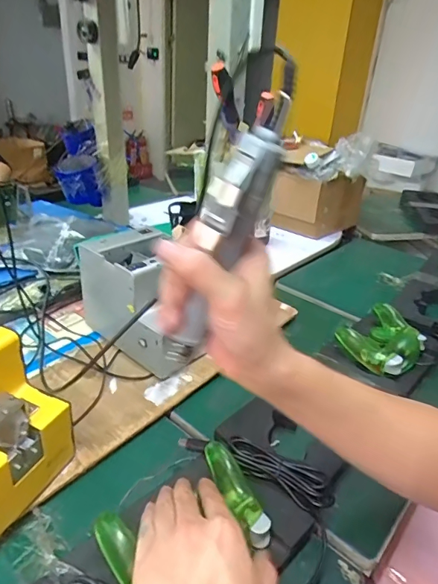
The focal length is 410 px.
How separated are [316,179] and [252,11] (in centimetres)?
44.7

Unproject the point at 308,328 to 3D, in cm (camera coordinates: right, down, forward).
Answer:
(16.1, 6.5, 74.2)

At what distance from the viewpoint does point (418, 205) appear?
1389 millimetres

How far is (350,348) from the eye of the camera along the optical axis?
606mm

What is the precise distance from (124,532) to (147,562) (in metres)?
0.04

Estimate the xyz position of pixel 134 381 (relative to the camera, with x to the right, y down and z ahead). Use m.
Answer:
(-0.115, 0.122, 0.565)

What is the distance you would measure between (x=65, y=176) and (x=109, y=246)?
469 mm

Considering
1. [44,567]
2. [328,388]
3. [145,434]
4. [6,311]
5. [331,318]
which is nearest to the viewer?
[328,388]

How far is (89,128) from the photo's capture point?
102.9 cm

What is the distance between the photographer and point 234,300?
275 mm

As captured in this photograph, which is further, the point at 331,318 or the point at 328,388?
the point at 331,318

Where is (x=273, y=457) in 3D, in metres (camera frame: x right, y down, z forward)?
(0.057, 0.172, 0.431)

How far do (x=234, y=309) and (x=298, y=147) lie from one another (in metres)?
1.04

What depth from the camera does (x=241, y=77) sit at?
2.361 ft

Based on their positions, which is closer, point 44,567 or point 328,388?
point 328,388

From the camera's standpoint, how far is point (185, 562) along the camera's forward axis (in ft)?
0.91

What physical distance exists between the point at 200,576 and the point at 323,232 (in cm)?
98.4

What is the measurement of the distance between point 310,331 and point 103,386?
0.37 m

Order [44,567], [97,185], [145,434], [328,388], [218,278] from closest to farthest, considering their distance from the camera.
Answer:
[218,278], [328,388], [44,567], [145,434], [97,185]

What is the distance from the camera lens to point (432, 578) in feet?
1.54

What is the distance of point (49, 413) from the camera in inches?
15.95

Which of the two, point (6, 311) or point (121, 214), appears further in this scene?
point (121, 214)

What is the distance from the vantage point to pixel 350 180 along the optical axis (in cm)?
111.4
